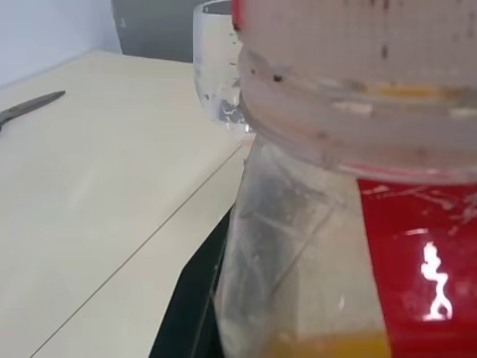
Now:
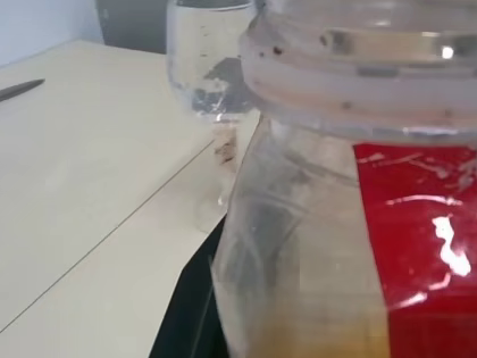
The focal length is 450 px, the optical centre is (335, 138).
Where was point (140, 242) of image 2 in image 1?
[169, 257]
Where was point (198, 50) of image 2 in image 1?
[225, 58]
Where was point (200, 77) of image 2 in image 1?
[228, 87]
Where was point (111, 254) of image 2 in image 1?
[140, 270]
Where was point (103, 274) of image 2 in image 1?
[133, 292]
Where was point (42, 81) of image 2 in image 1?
[63, 93]
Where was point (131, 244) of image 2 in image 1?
[160, 260]
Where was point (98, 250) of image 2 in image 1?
[126, 266]
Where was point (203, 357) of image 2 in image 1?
on the gripper
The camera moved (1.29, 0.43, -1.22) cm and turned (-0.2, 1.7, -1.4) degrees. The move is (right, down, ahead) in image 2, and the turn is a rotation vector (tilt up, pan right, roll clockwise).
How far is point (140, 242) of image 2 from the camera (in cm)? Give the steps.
In image 1: (169, 257)
Lens distortion: small
Corrected for the turn = (169, 257) rotated by (0.2, -1.7, 1.4) degrees = (151, 252)
Shift in x = 151 - 140 = 11 px
Pixels from centre = 151 - 335 = -184 px
Depth = (focal length * move right - pixels from centre * move ahead) / shift = (450 * 1.29 - (-184) * (-1.22)) / 11 = (580.5 - 224.48) / 11 = 356.02 / 11 = 32.4 cm
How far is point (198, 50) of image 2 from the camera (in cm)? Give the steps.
In image 1: (225, 58)
Lens distortion: small
Corrected for the turn = (225, 58) rotated by (0.2, -1.7, 1.4) degrees = (213, 53)
Shift in x = 213 - 198 = 15 px
Pixels from centre = 213 - 335 = -122 px
Depth = (focal length * move right - pixels from centre * move ahead) / shift = (450 * 1.29 - (-122) * (-1.22)) / 15 = (580.5 - 148.84) / 15 = 431.66 / 15 = 28.8 cm
